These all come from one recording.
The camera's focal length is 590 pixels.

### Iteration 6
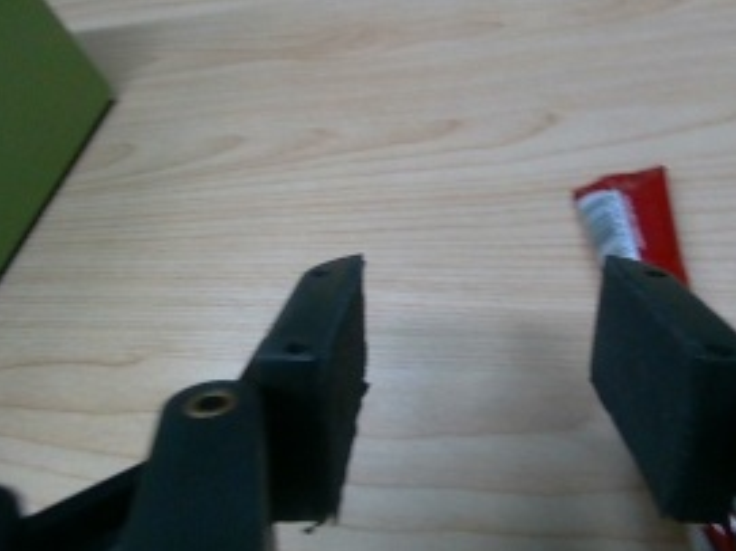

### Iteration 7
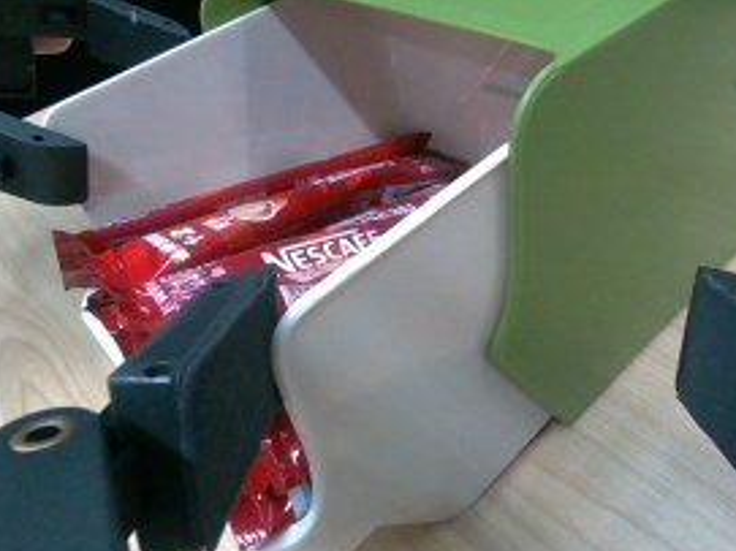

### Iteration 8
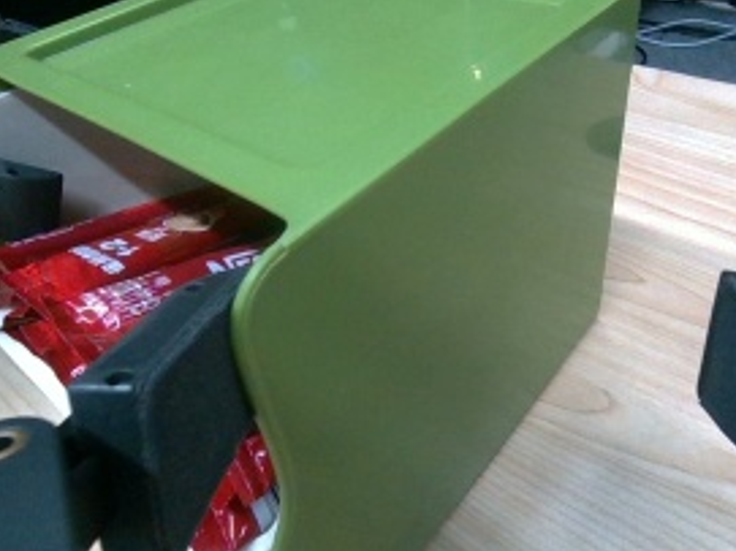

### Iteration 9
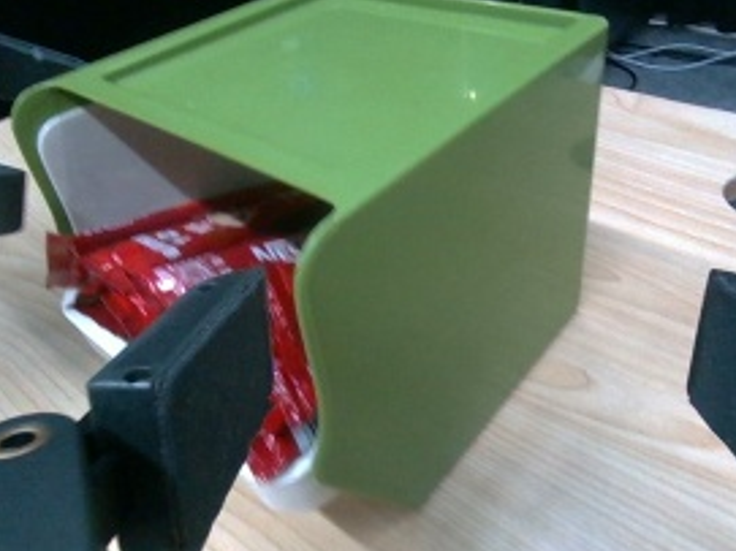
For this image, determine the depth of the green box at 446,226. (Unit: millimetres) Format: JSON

{"value_mm": 149}

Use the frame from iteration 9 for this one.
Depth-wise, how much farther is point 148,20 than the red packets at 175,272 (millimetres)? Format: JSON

{"value_mm": 962}

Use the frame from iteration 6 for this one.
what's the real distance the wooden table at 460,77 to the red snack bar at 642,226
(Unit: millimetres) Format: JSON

{"value_mm": 106}

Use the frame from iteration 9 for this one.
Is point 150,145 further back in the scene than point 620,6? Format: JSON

{"value": false}

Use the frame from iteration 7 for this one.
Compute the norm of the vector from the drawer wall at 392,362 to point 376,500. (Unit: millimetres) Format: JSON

{"value_mm": 41}

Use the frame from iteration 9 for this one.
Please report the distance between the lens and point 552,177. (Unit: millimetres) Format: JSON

{"value_mm": 188}

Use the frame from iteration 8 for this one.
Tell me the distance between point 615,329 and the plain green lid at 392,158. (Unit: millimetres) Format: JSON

{"value_mm": 161}

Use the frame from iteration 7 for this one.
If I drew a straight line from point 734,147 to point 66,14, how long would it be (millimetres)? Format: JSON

{"value_mm": 249}

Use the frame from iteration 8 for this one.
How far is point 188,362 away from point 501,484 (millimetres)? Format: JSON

{"value_mm": 146}

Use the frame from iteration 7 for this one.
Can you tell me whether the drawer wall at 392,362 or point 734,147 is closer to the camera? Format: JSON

{"value": "drawer wall at 392,362"}

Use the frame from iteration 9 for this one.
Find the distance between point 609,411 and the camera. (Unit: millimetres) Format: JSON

{"value_mm": 220}

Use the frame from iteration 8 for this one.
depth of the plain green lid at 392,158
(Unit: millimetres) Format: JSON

{"value_mm": 98}

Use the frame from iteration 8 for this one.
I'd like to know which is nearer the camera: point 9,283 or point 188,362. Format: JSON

{"value": "point 188,362"}

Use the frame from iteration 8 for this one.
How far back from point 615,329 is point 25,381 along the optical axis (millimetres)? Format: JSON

{"value_mm": 37}

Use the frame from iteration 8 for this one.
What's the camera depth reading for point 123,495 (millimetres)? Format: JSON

{"value_mm": 65}

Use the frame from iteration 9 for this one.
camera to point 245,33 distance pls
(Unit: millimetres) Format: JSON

{"value_mm": 227}

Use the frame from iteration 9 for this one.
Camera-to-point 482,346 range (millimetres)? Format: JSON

{"value_mm": 192}

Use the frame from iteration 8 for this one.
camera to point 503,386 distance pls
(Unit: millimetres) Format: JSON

{"value_mm": 174}

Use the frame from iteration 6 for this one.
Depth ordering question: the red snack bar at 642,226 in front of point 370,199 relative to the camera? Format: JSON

{"value": true}

